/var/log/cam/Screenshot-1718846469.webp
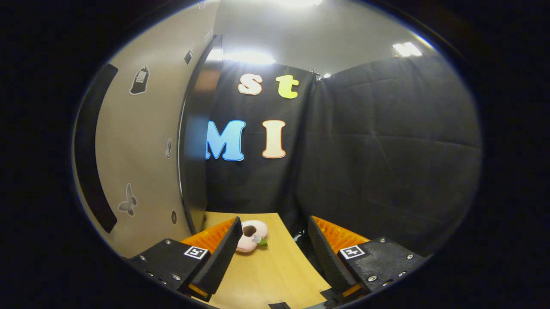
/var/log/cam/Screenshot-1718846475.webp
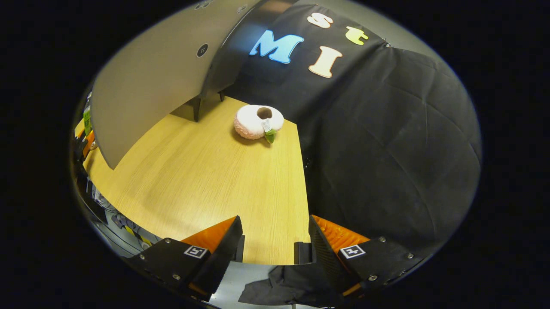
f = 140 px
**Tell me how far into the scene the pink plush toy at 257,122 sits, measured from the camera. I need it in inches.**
17.6

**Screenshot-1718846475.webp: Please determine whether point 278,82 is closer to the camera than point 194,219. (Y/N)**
N

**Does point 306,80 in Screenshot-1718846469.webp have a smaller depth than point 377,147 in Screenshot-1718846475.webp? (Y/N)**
N

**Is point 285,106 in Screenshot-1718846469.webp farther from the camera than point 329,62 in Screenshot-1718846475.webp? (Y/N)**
Y

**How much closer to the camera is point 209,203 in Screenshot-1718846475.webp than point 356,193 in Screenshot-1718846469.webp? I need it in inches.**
13.7

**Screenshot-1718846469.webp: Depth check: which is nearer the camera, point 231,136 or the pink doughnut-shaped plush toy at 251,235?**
pink doughnut-shaped plush toy at 251,235

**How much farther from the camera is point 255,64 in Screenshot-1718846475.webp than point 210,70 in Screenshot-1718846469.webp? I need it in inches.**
11.7

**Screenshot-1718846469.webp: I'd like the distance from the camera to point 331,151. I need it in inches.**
32.5

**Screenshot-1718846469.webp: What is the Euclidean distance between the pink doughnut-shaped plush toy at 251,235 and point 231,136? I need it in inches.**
28.1

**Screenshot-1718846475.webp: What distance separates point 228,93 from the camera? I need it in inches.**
30.1

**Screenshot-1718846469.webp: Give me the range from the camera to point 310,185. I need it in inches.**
35.8

